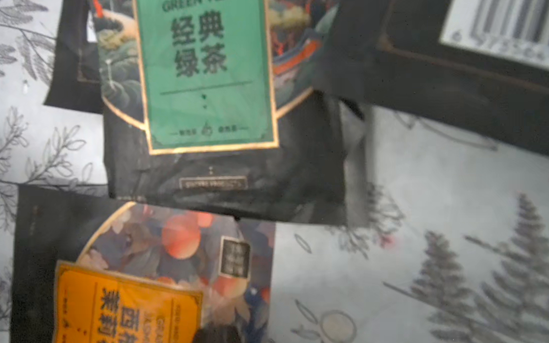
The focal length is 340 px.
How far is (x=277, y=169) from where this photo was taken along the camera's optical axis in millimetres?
88

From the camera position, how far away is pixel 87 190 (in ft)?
0.348

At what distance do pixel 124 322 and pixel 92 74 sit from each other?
0.074 metres

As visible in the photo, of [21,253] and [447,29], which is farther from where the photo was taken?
[21,253]

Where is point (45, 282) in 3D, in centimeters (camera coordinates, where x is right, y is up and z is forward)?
(-7.7, -3.5, 10.3)

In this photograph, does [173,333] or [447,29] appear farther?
[173,333]

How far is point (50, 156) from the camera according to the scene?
0.356 feet

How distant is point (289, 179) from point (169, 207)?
3.5 centimetres

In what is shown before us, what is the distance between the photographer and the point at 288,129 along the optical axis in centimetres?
8.6

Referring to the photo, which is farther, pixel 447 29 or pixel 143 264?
pixel 143 264

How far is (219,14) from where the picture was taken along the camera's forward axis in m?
0.084

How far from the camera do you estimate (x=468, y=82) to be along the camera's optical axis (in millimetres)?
75

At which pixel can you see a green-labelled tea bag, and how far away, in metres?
(203, 45), 0.086 metres

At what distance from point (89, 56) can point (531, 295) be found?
131 millimetres

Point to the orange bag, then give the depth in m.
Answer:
(123, 332), 0.099 m

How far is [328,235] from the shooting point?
93mm

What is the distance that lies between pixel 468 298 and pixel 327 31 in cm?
6.7

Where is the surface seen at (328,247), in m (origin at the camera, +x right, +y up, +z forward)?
(0.013, -0.018, 0.094)

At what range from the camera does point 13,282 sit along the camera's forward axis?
108 mm
